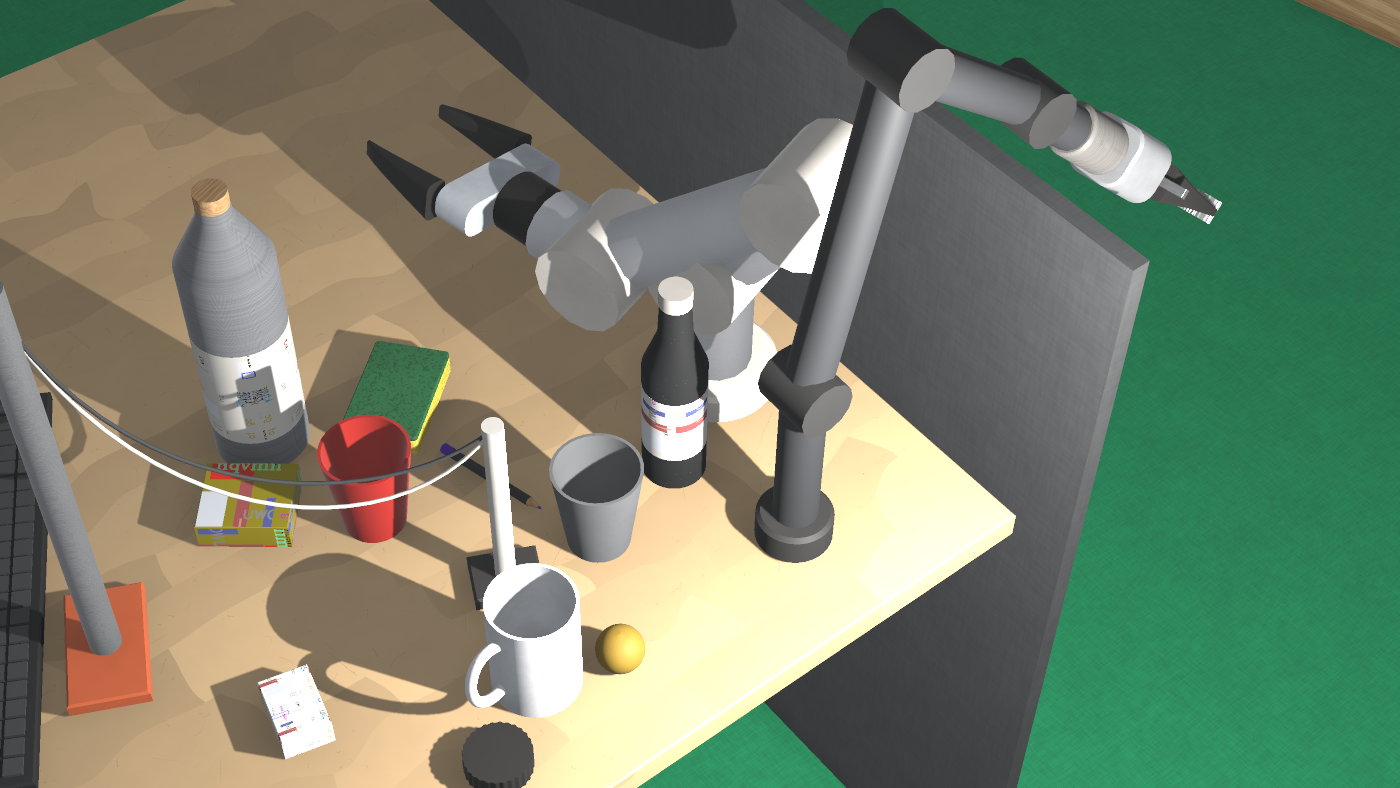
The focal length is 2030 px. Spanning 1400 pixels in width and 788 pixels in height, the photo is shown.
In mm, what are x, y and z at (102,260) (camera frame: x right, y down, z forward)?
(-607, -136, 2067)

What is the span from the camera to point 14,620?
1747mm

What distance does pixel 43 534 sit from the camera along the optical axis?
5.955 ft

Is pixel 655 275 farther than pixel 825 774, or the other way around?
pixel 825 774

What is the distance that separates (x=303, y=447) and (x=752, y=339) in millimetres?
433

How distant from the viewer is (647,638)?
1.766 meters

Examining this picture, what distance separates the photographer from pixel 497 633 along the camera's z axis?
163.6cm

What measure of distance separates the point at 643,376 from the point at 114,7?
7.521 ft

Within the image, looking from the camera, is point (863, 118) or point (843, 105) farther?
point (843, 105)

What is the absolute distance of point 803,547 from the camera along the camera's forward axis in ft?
5.917

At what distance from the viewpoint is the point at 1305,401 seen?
122.88 inches

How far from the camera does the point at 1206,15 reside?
3.761 metres

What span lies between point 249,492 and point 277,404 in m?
0.083

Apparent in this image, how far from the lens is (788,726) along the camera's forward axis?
8.896ft

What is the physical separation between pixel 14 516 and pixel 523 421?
18.42 inches

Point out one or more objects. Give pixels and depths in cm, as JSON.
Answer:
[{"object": "box", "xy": [245, 517], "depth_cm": 181.2}, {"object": "ball", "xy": [620, 648], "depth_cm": 171.2}]

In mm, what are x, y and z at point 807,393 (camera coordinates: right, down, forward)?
(88, 0, 1668)

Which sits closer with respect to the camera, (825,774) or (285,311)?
(285,311)
